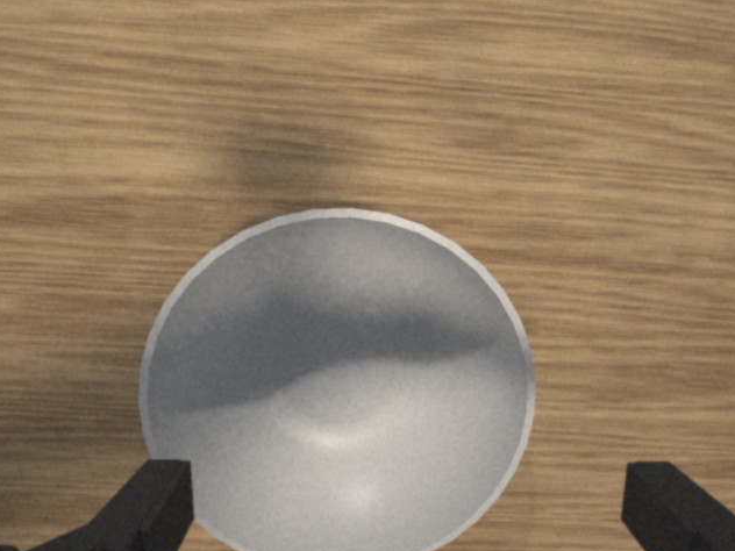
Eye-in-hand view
Prompt: Camera-to-bowl near 339,386 range?
A: 0.234 meters B: 0.060 meters C: 0.118 meters D: 0.465 meters
Response: A

Prompt: Tell me the distance from the viewpoint to point 591,13.
A: 0.586 meters B: 0.209 meters C: 0.350 meters
Response: B

Prompt: Estimate how far from the lens point 541,247 is.
A: 0.063 meters B: 0.229 meters C: 0.120 meters
Response: B

Prompt: If you measured from the camera, would point 147,401 or point 450,141 be closer?
A: point 147,401 B: point 450,141
Response: A

